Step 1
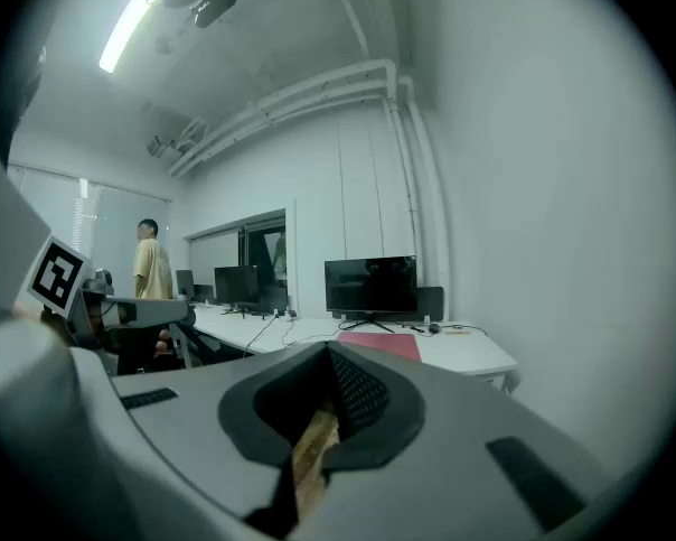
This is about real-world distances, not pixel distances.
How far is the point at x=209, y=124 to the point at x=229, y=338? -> 2.77 metres
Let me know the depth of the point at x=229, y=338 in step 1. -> 0.94 metres
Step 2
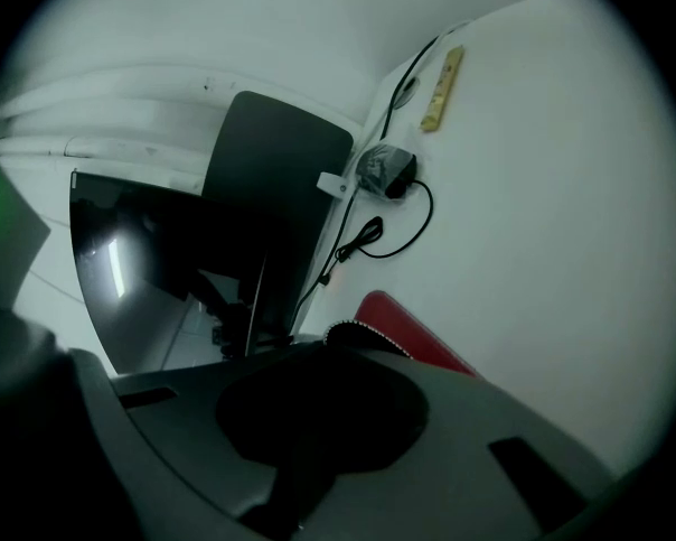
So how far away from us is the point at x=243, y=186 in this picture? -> 0.25 metres
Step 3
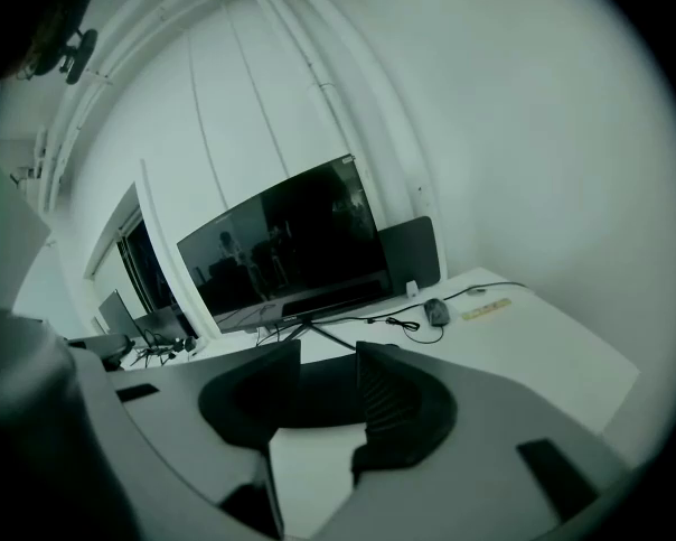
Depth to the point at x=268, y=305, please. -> 0.49 metres
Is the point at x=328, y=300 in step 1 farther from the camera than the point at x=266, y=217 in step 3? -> yes
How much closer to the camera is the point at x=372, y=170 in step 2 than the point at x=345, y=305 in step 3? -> 0.30 metres
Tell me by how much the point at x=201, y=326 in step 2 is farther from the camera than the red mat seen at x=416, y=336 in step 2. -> 0.09 metres
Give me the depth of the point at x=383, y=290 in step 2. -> 0.18 metres
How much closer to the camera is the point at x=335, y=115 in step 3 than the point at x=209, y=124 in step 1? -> 1.08 metres
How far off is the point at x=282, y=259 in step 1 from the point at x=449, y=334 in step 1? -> 1.66 metres
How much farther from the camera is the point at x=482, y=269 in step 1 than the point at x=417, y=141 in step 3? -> 0.48 metres
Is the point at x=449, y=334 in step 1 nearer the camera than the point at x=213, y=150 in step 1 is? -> yes
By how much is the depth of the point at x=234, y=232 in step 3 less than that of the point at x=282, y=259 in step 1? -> 1.40 metres
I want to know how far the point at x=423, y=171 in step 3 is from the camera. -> 0.48 metres
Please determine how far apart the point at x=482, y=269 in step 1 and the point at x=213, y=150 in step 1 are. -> 3.18 metres
